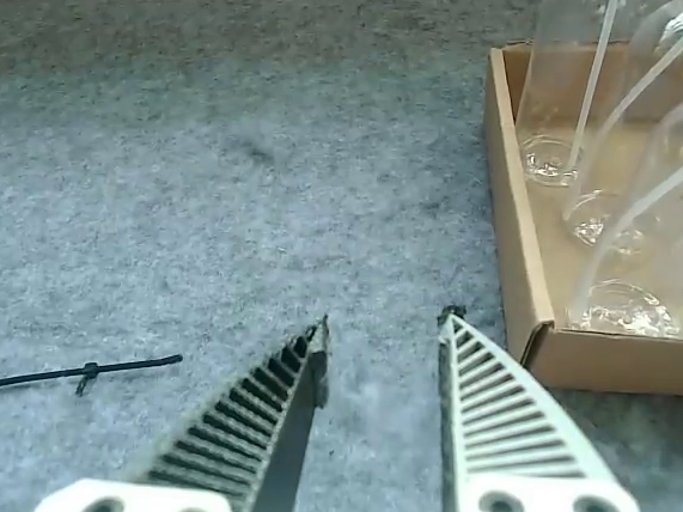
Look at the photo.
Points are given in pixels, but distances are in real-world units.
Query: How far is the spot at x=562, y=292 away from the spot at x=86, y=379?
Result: About 18.3 cm.
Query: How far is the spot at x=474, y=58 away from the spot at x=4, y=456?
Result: About 29.6 cm.
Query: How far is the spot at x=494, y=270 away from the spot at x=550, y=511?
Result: About 15.4 cm.
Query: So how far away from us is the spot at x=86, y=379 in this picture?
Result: About 19.9 cm.
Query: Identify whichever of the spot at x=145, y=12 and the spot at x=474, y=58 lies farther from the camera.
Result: The spot at x=145, y=12.
